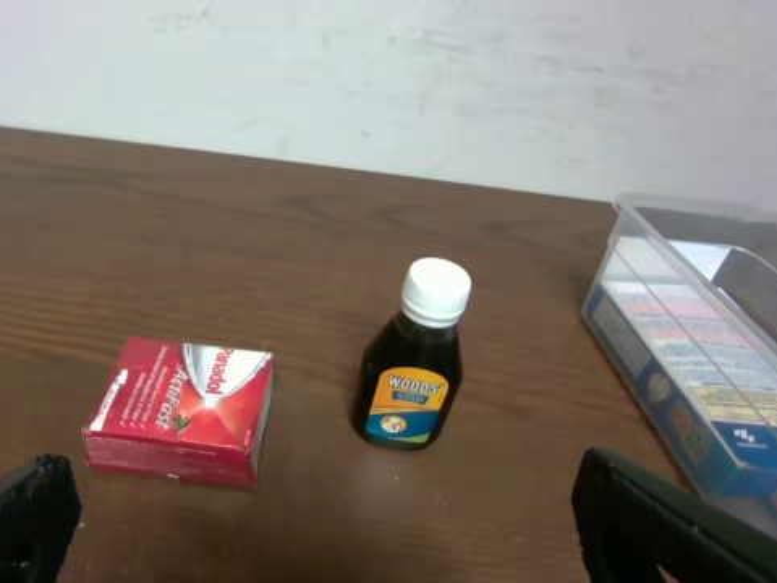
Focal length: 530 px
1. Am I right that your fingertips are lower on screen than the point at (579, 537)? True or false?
False.
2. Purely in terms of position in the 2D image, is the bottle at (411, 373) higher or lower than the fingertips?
The bottle at (411, 373) is higher in the 2D image.
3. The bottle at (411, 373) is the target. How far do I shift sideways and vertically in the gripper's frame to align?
Move 5.0 cm right and 7.9 cm down.
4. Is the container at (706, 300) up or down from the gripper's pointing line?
Move the gripper down.
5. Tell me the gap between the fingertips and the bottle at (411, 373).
17.5 cm.
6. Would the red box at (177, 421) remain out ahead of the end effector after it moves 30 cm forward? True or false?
false
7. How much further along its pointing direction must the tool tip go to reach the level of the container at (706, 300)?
Roughly 20.0 cm.
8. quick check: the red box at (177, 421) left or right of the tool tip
Easy: left.
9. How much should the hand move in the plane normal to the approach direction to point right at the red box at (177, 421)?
Move 6.7 cm left and 10.0 cm down.
